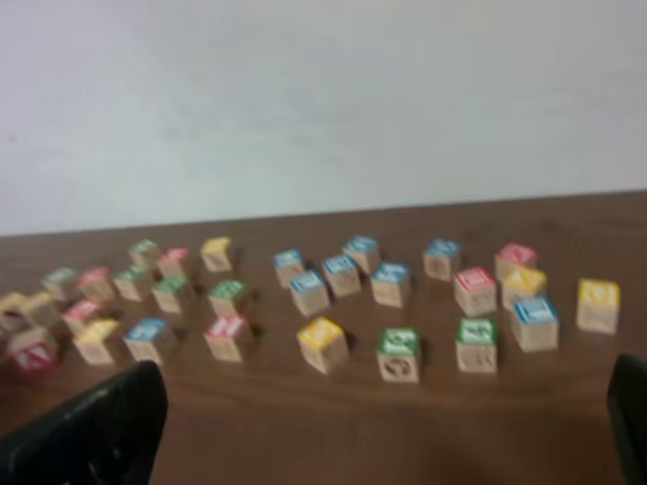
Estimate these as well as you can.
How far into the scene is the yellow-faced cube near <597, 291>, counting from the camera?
37.2 cm
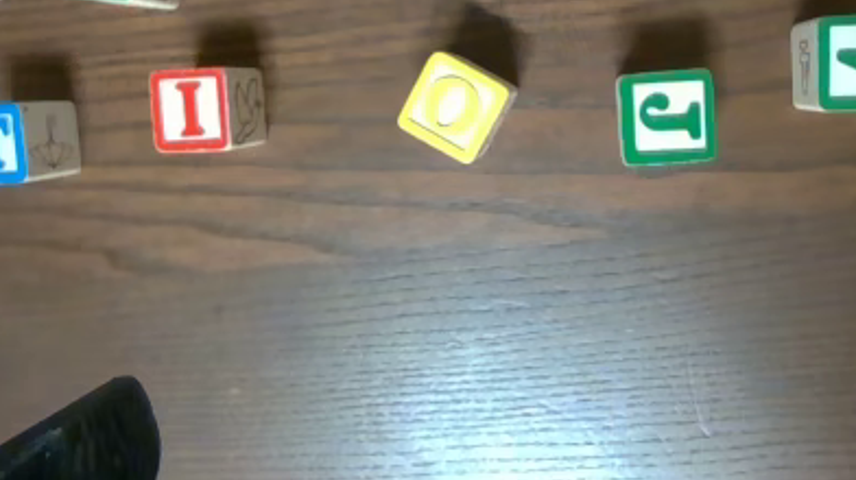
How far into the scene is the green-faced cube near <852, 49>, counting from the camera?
22.2 cm
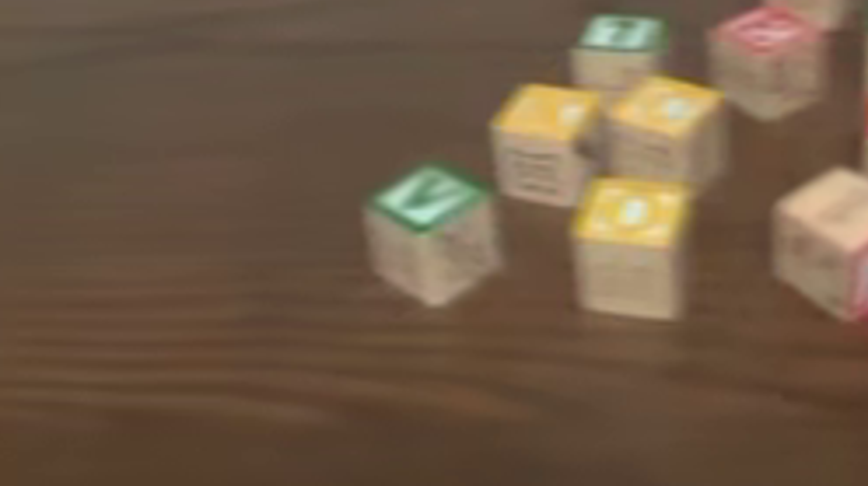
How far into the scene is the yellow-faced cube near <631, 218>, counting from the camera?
34.4 cm
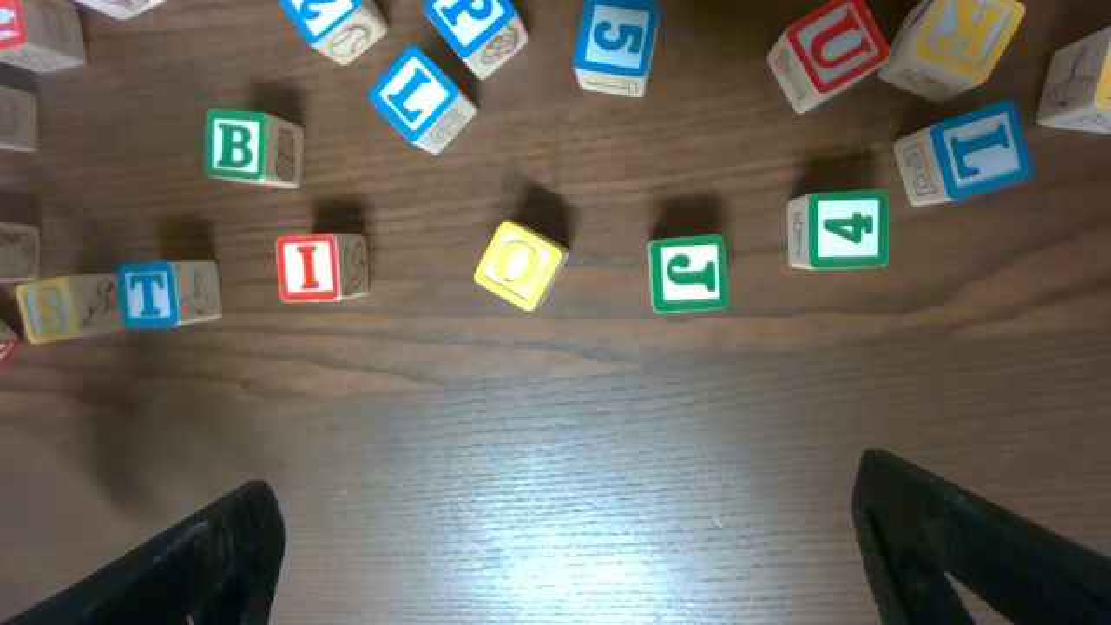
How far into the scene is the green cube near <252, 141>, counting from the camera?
25.0 cm
